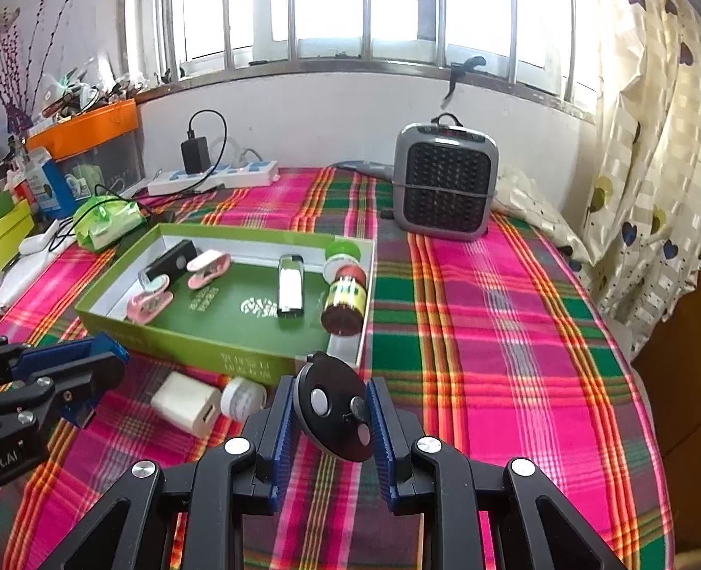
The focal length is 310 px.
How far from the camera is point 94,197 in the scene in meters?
0.358

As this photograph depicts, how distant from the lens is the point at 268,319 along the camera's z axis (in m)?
0.242

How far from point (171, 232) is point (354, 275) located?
0.210 meters

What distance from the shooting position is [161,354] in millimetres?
196

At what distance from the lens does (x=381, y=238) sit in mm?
352

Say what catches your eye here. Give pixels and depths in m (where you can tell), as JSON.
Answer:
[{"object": "grey heater", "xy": [446, 180], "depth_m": 0.315}, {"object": "small white jar", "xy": [242, 397], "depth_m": 0.162}, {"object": "white charger cube", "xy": [186, 408], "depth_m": 0.157}, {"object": "curtain", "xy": [662, 143]}, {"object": "plugged adapter", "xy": [195, 155], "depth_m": 0.479}]

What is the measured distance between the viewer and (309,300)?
262 mm

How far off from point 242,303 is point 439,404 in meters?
0.174

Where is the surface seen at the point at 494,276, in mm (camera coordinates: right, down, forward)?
(150, -10, 305)

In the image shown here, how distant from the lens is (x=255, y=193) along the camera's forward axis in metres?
0.470

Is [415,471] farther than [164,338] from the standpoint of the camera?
No

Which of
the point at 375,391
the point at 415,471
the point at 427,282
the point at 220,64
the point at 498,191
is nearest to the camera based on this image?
the point at 415,471

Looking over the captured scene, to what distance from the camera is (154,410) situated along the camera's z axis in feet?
0.522

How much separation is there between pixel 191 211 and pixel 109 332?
0.279 m

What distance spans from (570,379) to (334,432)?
21.0 centimetres

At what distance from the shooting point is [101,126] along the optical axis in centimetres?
41.4

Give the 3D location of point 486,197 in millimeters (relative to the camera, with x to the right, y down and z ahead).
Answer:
(150, -97, 315)

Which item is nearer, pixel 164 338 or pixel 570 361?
pixel 164 338
